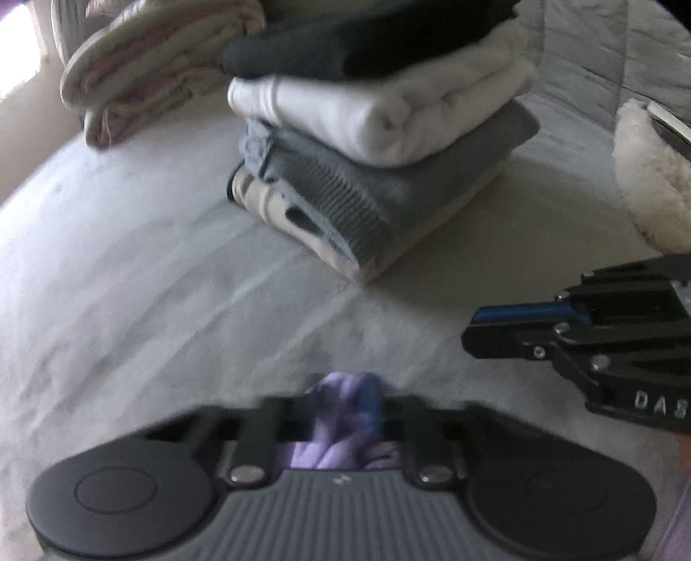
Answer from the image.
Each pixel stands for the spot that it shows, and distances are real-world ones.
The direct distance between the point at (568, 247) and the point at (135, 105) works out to 761 millimetres.
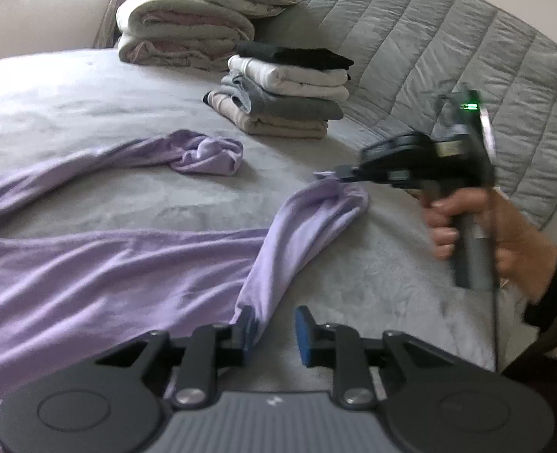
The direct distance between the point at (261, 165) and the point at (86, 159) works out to 212 millimetres.
